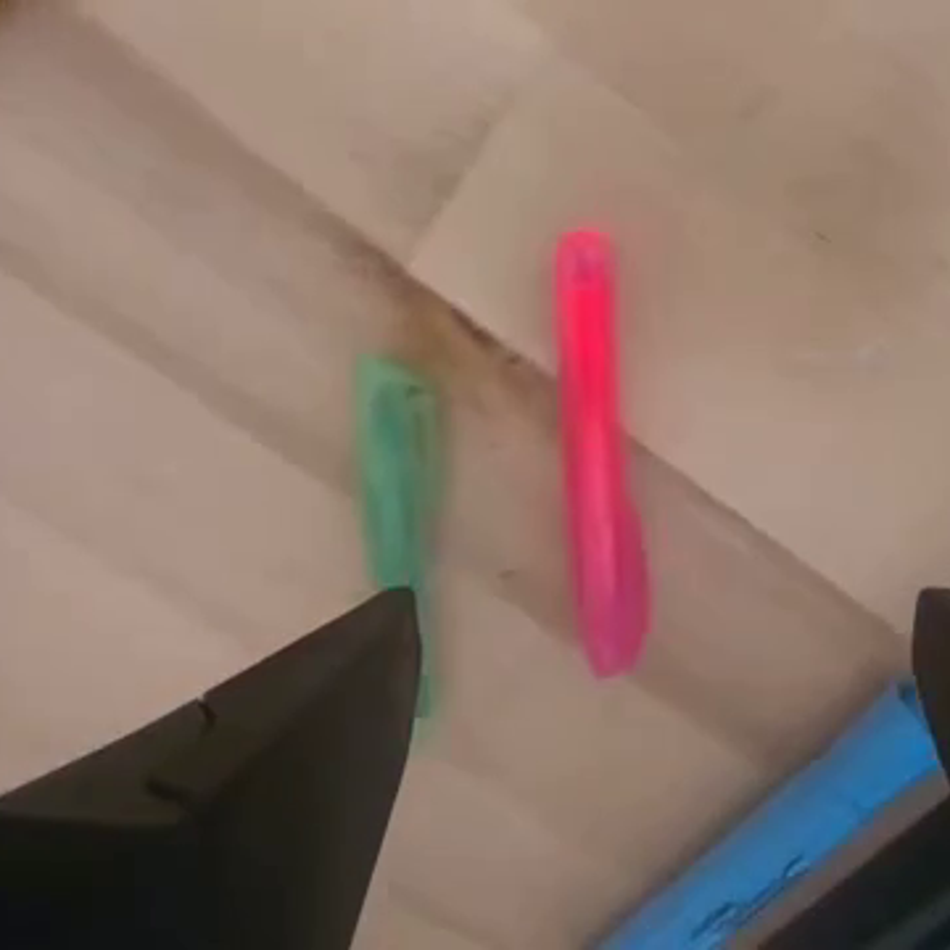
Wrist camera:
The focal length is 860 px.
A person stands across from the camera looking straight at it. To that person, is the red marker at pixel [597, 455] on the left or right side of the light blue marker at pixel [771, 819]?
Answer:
right
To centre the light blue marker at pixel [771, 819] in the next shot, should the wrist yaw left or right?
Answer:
right
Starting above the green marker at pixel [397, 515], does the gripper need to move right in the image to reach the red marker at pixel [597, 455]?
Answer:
yes
